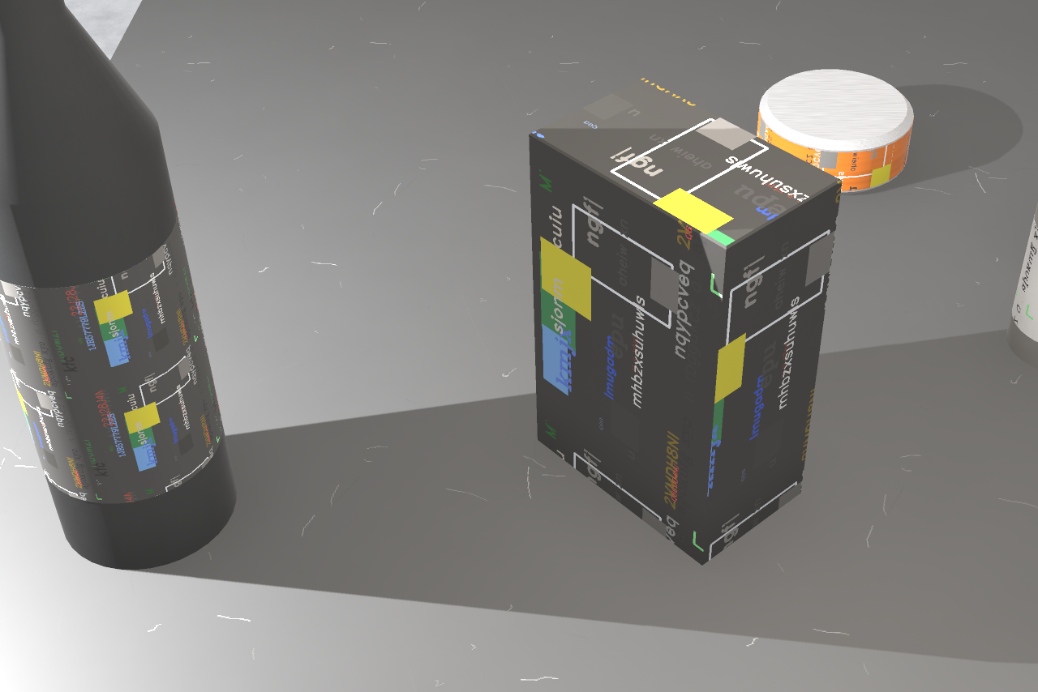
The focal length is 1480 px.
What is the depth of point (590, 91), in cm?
91.4
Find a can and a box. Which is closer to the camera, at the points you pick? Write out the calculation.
Can: pixel (840, 125), depth ~ 81.1 cm
Box: pixel (678, 310), depth ~ 54.9 cm
Depths: 54.9 < 81.1
Answer: box
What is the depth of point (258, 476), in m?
0.665
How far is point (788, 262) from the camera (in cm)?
54.4
